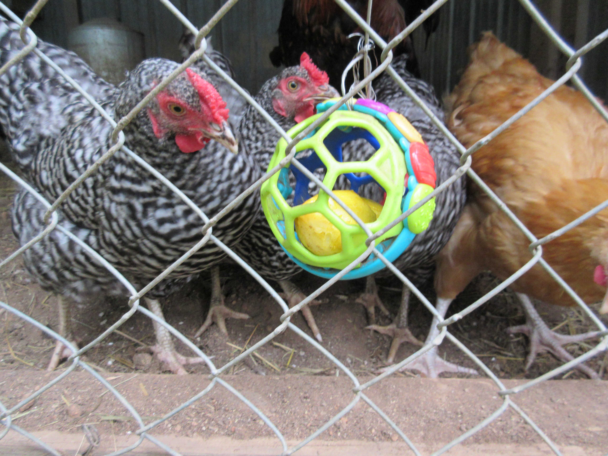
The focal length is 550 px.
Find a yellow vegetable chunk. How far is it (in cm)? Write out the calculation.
Location: (326, 230)
Edge pixels: (300, 241), (374, 201)
Span in pixels = √((374 − 300)² + (241 − 201)²) = 84 px
Actual span ≈ 7.4 cm
Distance = focal length × actual span / span in pixels = 550 × 7.4 / 84 = 48.5 cm
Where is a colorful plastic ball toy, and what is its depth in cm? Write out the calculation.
Location: (381, 168)
Edge pixels: (289, 255), (410, 124)
Span in pixels = √((410 − 289)² + (255 − 124)²) = 178 px
Actual span ≈ 15.0 cm
Distance = focal length × actual span / span in pixels = 550 × 15.0 / 178 = 46.3 cm
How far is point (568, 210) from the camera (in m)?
0.590
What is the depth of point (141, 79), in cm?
53.5
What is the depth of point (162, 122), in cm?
53.0
